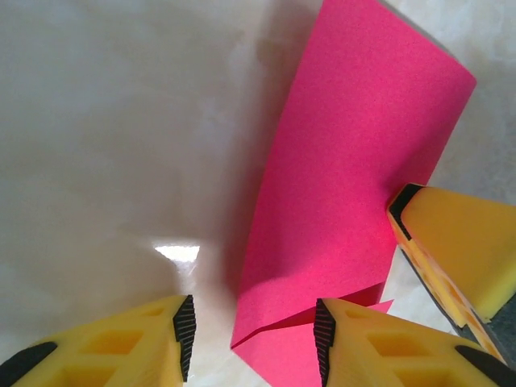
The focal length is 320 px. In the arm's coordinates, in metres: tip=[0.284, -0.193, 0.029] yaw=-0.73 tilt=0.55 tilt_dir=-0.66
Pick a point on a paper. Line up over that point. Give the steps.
Paper: at (379, 97)
Spot straight below the gripper: (229, 280)
Gap right in the image ≈ 0.057 m
Gap up in the image ≈ 0.056 m
Image right, in the arm's axes = (cos(yaw), sin(yaw)) = (cos(-0.73), sin(-0.73)) = (0.745, -0.667)
Image up, in the arm's axes = (-sin(yaw), cos(yaw)) = (0.667, 0.745)
Move = gap right × image right + gap up × image up = 0.057 × (0.745, -0.667) + 0.056 × (0.667, 0.745) = (0.080, 0.004) m
New position = tip + move = (0.284, -0.193) + (0.080, 0.004) = (0.364, -0.189) m
Length of the move = √(0.080² + 0.004²) = 0.080 m
Lined up before moving (within 0.02 m)? 0.080 ≥ 0.02, so no
